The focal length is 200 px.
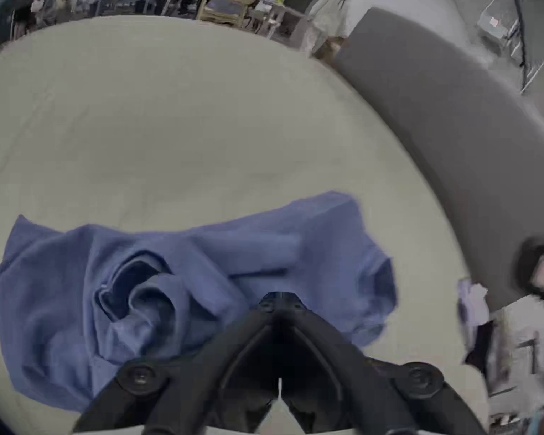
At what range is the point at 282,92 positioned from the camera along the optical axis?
412mm

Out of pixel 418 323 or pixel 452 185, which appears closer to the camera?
pixel 418 323

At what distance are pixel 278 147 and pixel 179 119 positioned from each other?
150mm

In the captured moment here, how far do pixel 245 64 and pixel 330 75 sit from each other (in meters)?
0.590

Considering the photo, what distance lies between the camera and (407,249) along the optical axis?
31.8cm

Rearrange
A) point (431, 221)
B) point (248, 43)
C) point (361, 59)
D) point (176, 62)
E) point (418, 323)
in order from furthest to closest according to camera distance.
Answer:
point (361, 59) → point (248, 43) → point (431, 221) → point (176, 62) → point (418, 323)

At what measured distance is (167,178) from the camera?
188 millimetres

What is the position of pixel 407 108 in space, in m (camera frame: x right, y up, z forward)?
(0.530, 0.429, 0.601)

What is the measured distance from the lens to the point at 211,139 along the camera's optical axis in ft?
0.788

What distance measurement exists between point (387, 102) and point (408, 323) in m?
0.841

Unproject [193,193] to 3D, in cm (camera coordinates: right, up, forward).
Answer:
(-7.9, 2.3, 19.4)

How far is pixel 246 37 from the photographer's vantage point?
652 mm

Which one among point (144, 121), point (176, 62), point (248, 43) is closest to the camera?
point (144, 121)

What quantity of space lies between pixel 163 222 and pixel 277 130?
0.767ft

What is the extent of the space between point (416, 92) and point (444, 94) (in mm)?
126

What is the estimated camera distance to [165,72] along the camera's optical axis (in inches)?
10.87

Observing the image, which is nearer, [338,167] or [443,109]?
[338,167]

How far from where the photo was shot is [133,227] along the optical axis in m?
0.150

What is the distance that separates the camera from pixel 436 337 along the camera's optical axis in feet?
0.797

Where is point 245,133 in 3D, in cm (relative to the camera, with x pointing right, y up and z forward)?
(-3.9, 12.2, 27.6)

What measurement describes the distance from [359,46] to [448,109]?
62.0 centimetres

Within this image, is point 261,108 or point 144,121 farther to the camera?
point 261,108

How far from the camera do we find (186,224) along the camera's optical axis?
17.4 centimetres
